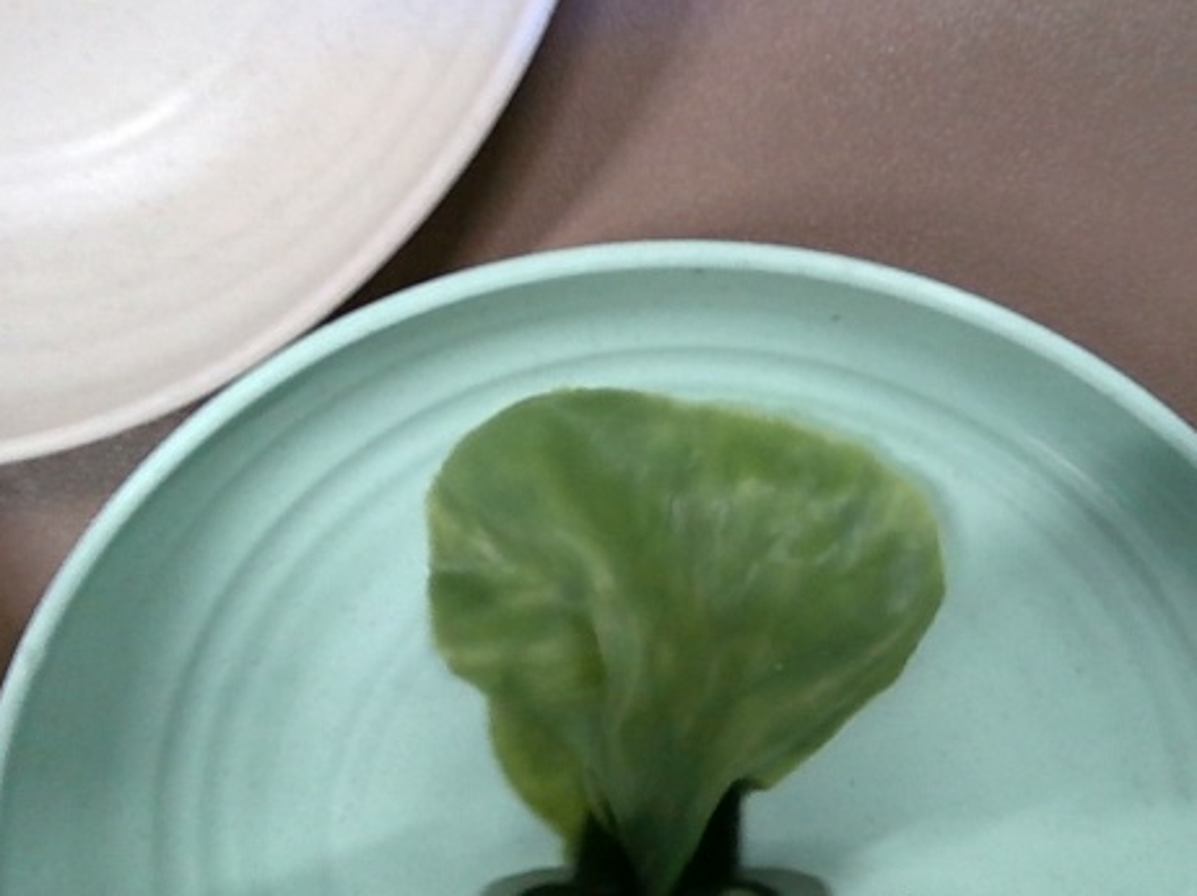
Input: The lettuce: how wide (centimeters)? No need to be exact. Digits only.
Output: 6
